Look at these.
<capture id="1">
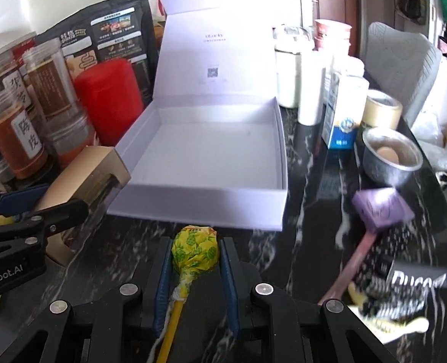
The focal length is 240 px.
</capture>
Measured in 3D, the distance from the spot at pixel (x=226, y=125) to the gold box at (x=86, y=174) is twenty-nine centimetres.
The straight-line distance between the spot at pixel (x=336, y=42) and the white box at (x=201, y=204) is forty-six centimetres.
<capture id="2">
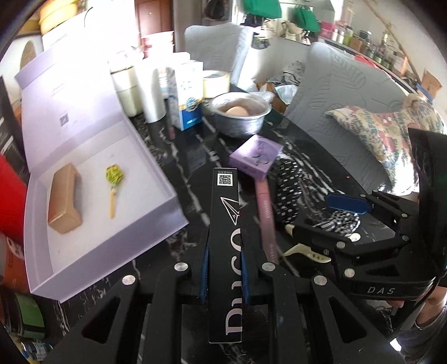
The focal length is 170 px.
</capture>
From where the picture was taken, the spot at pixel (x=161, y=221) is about sixteen centimetres away.
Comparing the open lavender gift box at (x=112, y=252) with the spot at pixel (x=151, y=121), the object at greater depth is the spot at pixel (x=151, y=121).
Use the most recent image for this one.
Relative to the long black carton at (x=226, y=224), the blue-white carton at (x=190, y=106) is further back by seventeen centimetres.
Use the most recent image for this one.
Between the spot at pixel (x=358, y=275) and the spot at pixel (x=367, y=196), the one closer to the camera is the spot at pixel (x=358, y=275).
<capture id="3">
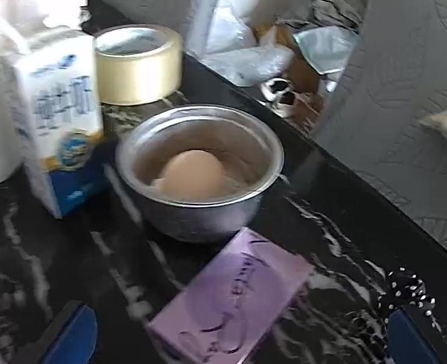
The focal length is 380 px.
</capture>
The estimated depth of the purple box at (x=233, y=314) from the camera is nineteen centimetres.
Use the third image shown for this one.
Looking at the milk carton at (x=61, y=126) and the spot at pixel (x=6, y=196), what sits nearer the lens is the milk carton at (x=61, y=126).
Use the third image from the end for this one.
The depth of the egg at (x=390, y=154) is twenty-eight centimetres.
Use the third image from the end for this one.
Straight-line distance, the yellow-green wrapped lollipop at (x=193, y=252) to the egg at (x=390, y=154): thirty-two centimetres.
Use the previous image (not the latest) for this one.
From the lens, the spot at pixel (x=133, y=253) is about sixteen centimetres away.
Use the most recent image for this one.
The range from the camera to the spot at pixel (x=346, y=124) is forty-seven centimetres.
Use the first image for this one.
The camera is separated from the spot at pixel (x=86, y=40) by thirty-three centimetres.
